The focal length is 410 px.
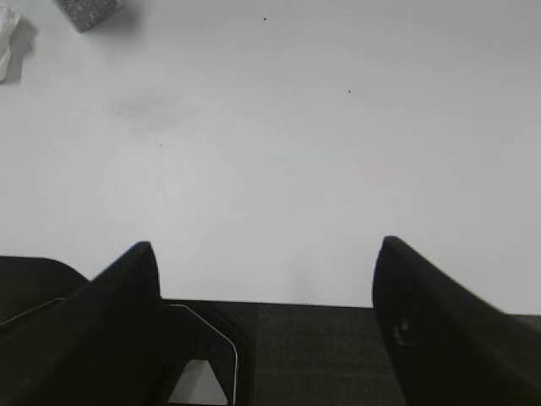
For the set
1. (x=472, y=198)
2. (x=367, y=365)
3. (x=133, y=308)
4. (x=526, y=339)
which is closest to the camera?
(x=526, y=339)

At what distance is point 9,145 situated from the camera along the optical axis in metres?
0.308

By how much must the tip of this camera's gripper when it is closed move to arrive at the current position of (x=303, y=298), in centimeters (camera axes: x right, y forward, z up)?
(2.3, 16.4, -5.0)

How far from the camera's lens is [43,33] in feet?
1.062

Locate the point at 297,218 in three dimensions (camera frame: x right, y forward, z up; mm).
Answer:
(18, 296, -22)

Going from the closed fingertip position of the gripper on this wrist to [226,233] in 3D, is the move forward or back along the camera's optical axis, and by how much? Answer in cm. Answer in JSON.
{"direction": "forward", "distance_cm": 17.3}

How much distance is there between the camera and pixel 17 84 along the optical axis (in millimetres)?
316

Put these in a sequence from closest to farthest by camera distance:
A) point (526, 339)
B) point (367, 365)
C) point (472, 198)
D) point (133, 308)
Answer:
point (526, 339)
point (133, 308)
point (472, 198)
point (367, 365)

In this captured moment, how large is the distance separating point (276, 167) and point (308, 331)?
0.598m

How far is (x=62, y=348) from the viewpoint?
0.070 m

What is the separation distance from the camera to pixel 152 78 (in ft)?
1.039

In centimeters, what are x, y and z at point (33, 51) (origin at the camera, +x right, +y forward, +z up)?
(-18.3, 32.1, 10.5)

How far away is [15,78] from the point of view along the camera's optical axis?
1.041 feet

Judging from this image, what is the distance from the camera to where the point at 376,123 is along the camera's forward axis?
0.308 meters

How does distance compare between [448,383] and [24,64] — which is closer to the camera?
[448,383]

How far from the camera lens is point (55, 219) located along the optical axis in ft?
0.975

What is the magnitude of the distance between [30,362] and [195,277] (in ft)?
0.742

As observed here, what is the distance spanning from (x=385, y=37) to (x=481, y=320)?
0.931ft

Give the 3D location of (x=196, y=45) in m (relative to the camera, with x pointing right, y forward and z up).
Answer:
(-0.058, 0.321, 0.110)

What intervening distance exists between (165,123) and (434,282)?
255mm

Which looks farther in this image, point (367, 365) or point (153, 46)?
point (367, 365)

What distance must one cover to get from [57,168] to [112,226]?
60 mm

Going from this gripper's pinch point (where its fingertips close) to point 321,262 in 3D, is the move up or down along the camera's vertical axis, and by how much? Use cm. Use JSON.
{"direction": "down", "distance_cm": 2.7}

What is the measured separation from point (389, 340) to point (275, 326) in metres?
0.747

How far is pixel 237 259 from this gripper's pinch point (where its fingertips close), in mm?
173

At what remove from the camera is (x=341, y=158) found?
0.304 meters
